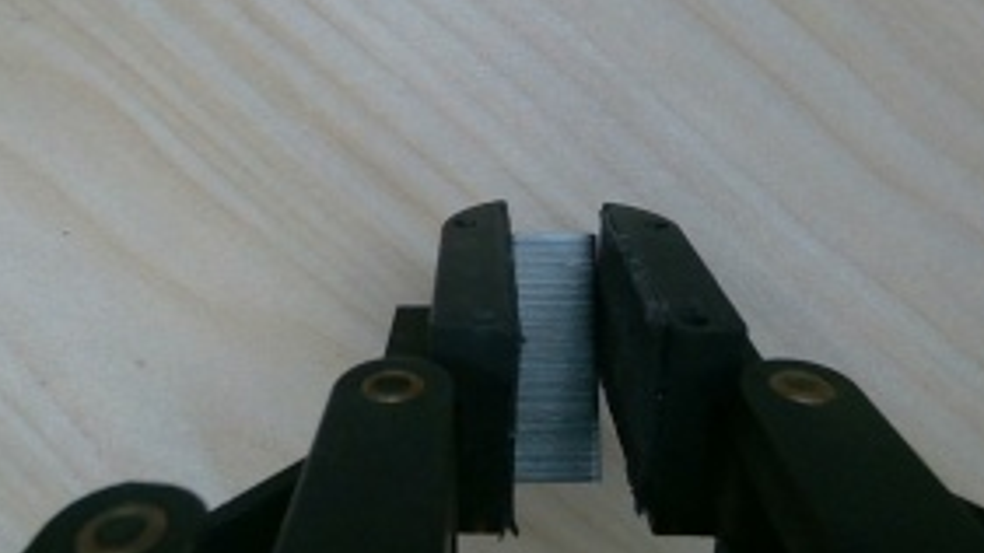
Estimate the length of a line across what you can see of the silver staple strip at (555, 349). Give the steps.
True size ≈ 3.0 cm
Opposite edges: (554, 235), (558, 480)
Apparent size = sqrt((558 - 554)^2 + (480 - 235)^2) = 245 px
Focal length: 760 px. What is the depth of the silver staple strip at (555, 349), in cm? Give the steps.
Distance = focal length * true size / apparent size = 760 * 3.0 / 245 = 9.3 cm
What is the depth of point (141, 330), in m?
0.129
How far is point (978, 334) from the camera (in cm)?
13.4
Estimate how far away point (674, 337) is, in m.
0.070
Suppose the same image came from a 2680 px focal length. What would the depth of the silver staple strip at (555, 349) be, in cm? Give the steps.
Distance = focal length * true size / apparent size = 2680 * 3.0 / 245 = 32.8 cm
